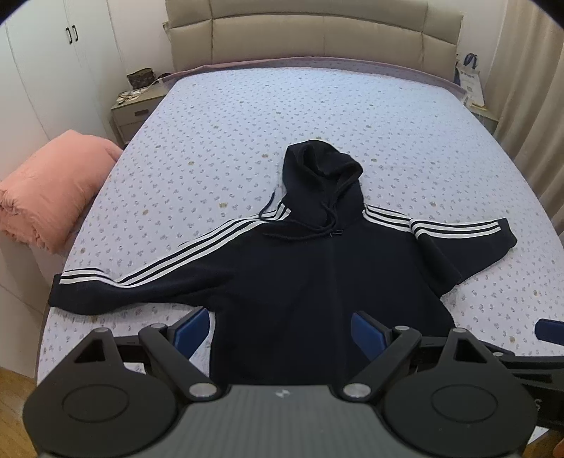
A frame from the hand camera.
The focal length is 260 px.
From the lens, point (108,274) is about 21.9in away.
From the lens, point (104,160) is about 34.7in away.
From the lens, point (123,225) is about 25.2in away.
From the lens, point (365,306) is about 20.1in away.
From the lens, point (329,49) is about 48.3in away.
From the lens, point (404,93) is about 45.5in away.
